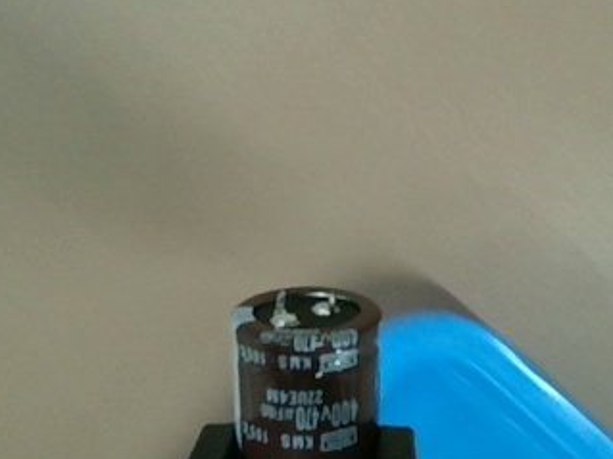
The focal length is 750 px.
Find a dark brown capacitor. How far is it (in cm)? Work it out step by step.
Location: (304, 408)
Edges: (237, 418), (375, 418)
Size in the image = 375 - 237 = 138 px
Physical size ≈ 2.8 cm
Depth = focal length · physical size / size in the image = 750 · 2.8 / 138 = 15.2 cm
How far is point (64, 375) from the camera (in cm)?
29.3
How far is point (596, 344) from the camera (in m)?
0.289
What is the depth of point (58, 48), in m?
0.274
